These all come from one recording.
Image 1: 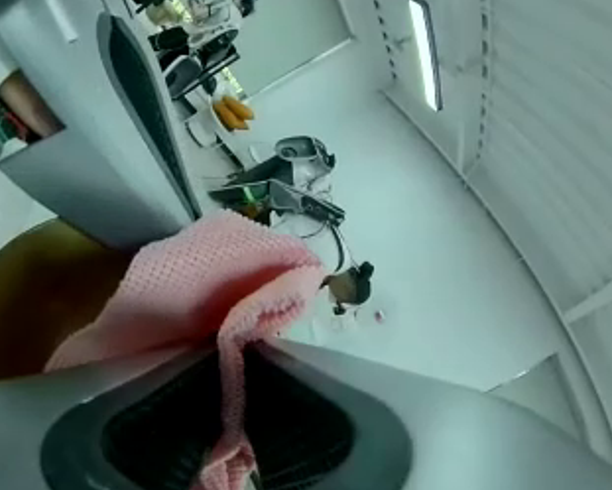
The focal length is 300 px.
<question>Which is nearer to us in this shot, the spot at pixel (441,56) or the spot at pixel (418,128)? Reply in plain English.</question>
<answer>The spot at pixel (441,56) is in front.</answer>
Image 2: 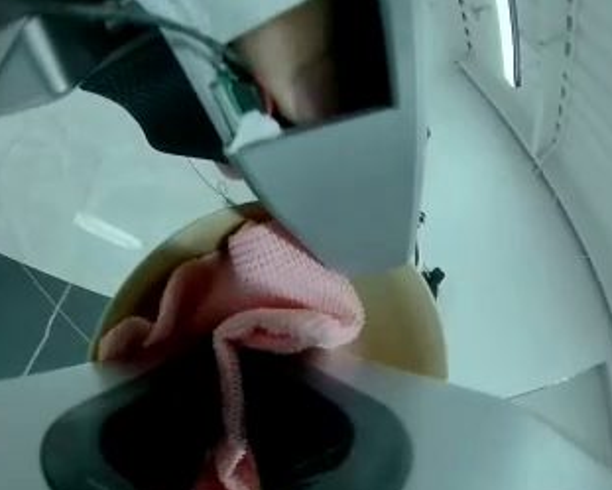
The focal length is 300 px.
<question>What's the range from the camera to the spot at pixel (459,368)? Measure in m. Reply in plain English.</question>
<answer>Around 2.76 m.</answer>
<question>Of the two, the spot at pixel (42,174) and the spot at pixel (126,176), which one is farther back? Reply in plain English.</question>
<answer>The spot at pixel (126,176) is the more distant one.</answer>
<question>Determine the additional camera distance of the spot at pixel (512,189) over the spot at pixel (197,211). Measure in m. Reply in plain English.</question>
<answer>The gap is 1.22 m.</answer>
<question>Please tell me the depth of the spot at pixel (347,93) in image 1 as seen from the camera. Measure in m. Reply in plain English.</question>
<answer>I'd say 4.12 m.</answer>
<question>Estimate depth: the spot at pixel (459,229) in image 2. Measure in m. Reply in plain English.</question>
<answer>I'd estimate 3.18 m.</answer>
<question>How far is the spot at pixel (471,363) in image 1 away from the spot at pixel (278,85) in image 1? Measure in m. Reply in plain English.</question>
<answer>Somewhere around 4.00 m.</answer>
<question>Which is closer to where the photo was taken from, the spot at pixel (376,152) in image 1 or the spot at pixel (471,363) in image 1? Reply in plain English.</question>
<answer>The spot at pixel (471,363) in image 1 is closer.</answer>
